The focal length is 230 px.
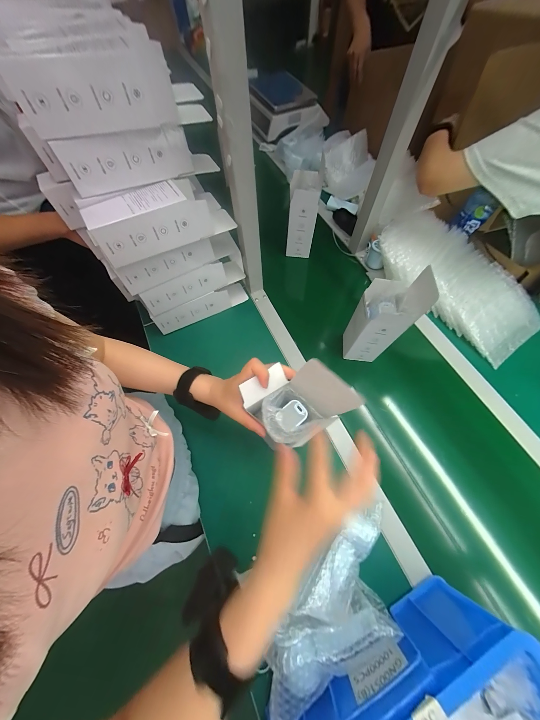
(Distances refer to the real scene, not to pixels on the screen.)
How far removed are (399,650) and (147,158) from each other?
32.42 inches

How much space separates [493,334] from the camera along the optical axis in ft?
1.835

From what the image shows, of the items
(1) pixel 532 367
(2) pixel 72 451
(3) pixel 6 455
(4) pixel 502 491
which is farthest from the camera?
(1) pixel 532 367

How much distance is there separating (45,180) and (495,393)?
0.988 metres

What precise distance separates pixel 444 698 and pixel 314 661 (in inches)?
6.12

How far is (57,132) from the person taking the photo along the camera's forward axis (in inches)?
12.36

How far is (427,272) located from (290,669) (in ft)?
1.980

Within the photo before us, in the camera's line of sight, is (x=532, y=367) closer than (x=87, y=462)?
No

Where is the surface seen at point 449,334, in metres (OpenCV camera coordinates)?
(0.465, -0.065, 0.599)

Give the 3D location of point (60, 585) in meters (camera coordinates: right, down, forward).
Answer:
(-0.131, 0.140, 0.144)

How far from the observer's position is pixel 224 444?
0.496m

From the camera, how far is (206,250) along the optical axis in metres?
0.494

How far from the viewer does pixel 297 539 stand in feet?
0.729

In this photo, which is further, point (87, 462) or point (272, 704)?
point (272, 704)

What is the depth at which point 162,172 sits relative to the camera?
402 mm

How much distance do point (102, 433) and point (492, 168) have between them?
73.7 cm

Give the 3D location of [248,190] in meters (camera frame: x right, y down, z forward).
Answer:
(-0.036, -0.293, 0.400)

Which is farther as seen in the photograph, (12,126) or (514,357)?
(514,357)

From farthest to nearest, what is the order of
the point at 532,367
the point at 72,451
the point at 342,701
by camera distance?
the point at 532,367
the point at 342,701
the point at 72,451

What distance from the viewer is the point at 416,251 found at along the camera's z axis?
1.866ft

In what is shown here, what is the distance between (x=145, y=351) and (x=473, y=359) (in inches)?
28.84

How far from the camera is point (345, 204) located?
759mm

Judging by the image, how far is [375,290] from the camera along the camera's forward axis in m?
0.447
